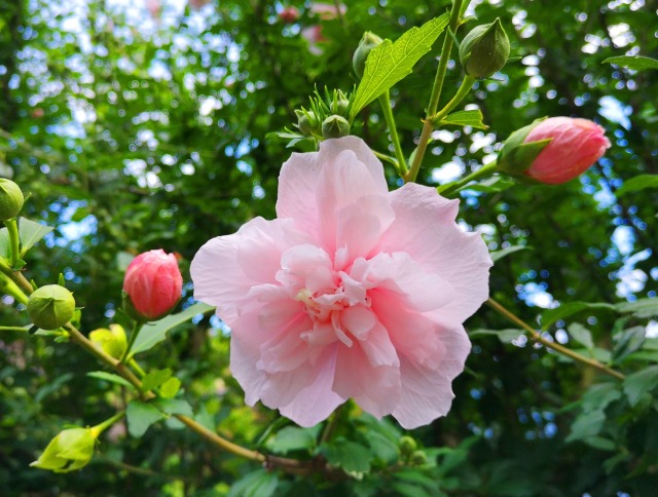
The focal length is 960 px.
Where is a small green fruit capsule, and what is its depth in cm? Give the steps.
Location: (484, 50)
Edges: (469, 75), (500, 20)
Size in the image = sqrt((500 - 469)**2 + (75 - 20)**2) = 63 px
Physical size ~ 1.9 cm
Distance from the camera = focal length * physical size / size in the image = 960 * 1.9 / 63 = 29.0 cm
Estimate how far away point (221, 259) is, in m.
0.284
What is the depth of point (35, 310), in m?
0.290
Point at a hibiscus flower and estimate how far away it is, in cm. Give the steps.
Location: (348, 291)
Edges: (206, 243), (467, 336)
Size in the image = sqrt((467 - 206)**2 + (336 - 243)**2) = 277 px
Physical size ~ 8.0 cm
Distance from the camera = focal length * physical size / size in the image = 960 * 8.0 / 277 = 27.7 cm
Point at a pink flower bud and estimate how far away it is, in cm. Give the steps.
Location: (565, 149)
Edges: (524, 171), (602, 128)
Size in the image = sqrt((602 - 524)**2 + (171 - 128)**2) = 89 px
Physical size ~ 2.7 cm
Distance from the camera = focal length * physical size / size in the image = 960 * 2.7 / 89 = 29.1 cm
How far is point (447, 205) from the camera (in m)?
0.272
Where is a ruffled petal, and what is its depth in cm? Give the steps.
Location: (440, 247)
Edges: (399, 189), (480, 305)
Size in the image = sqrt((480 - 399)**2 + (305 - 189)**2) = 141 px
Physical size ~ 4.0 cm
Distance from the camera = focal length * physical size / size in the image = 960 * 4.0 / 141 = 27.2 cm
